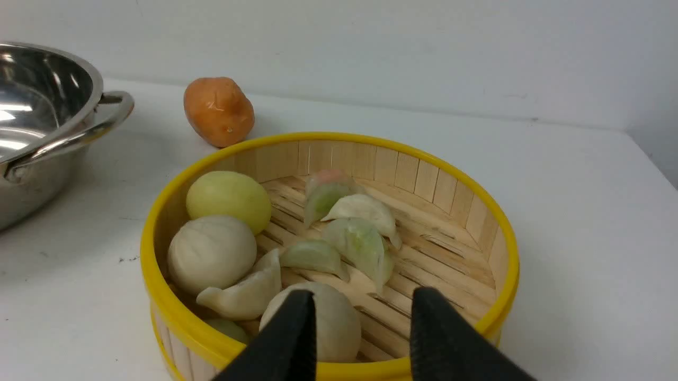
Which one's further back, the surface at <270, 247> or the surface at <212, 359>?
the surface at <270, 247>
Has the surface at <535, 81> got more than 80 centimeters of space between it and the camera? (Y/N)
N
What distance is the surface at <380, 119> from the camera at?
55.7 centimeters
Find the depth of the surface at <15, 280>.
32.6 centimeters
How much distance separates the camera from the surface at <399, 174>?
38.9 centimeters
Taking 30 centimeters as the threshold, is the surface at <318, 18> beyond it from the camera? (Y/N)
Y
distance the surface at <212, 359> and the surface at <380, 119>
39.6 centimeters
